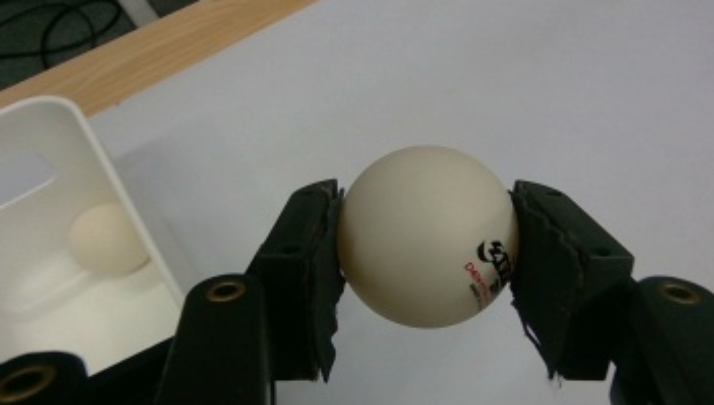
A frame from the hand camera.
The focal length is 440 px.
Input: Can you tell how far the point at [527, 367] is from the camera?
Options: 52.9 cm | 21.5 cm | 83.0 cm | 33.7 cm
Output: 21.5 cm
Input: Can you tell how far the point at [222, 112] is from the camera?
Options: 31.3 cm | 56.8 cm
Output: 31.3 cm
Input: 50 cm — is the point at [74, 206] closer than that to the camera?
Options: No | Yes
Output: Yes
